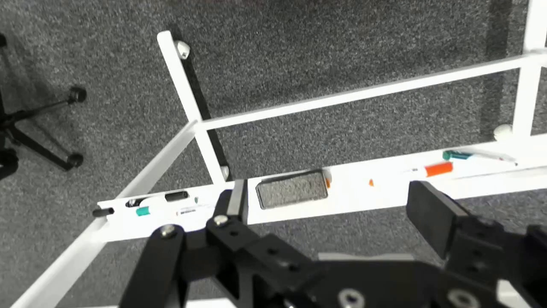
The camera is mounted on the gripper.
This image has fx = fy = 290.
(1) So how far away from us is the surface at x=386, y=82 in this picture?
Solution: 1.20 metres
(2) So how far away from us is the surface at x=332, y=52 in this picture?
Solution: 1.17 metres
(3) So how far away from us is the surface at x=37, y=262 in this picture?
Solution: 1.99 metres
